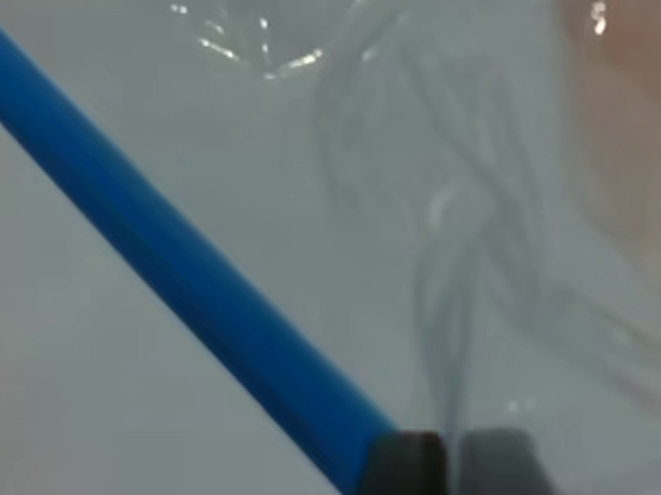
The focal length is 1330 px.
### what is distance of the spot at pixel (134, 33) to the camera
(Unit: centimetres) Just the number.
32.0

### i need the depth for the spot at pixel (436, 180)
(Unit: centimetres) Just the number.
27.8

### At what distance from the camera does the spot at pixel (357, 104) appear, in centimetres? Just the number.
29.0

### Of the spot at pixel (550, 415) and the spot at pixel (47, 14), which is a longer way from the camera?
spot at pixel (47, 14)

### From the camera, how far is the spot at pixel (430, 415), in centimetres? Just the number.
27.2

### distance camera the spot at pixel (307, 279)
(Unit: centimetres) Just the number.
29.0

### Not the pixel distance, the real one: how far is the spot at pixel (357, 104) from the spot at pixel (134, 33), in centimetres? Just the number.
6.4

